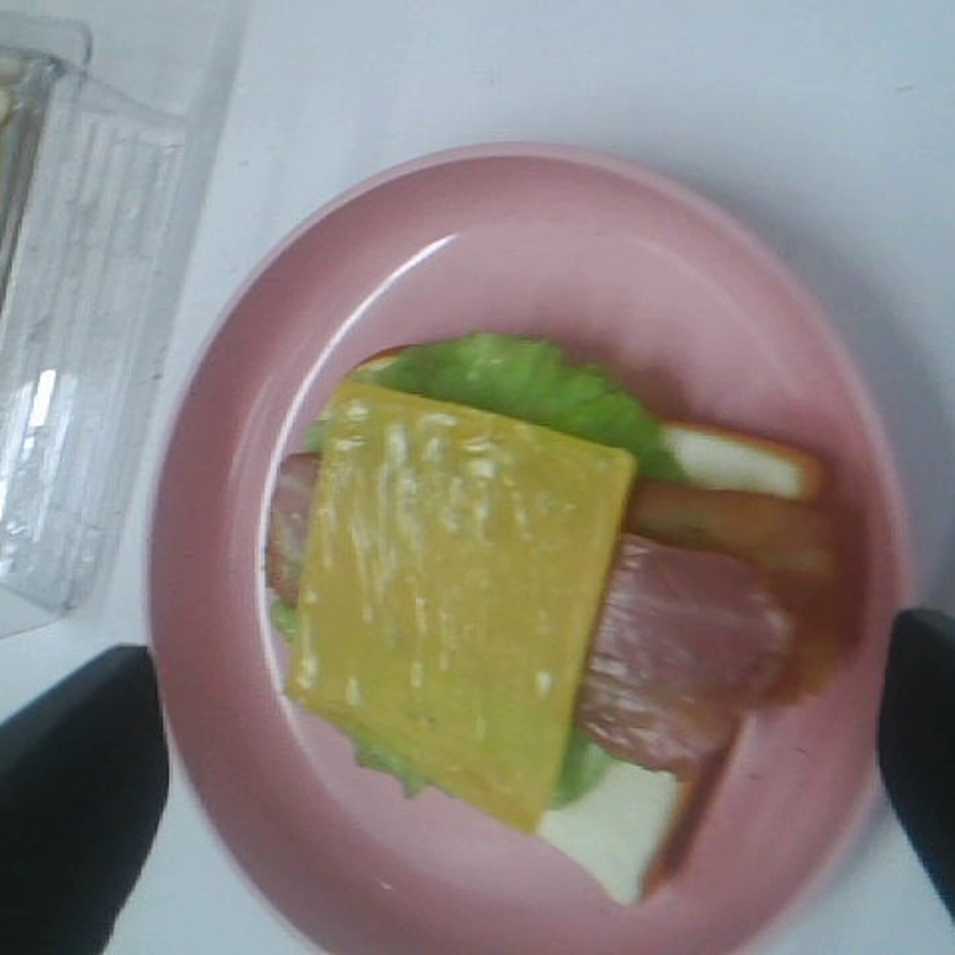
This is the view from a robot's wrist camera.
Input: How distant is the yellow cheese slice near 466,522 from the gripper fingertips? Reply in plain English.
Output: 11.7cm from the fingertips.
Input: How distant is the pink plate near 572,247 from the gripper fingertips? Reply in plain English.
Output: 15.8cm from the fingertips.
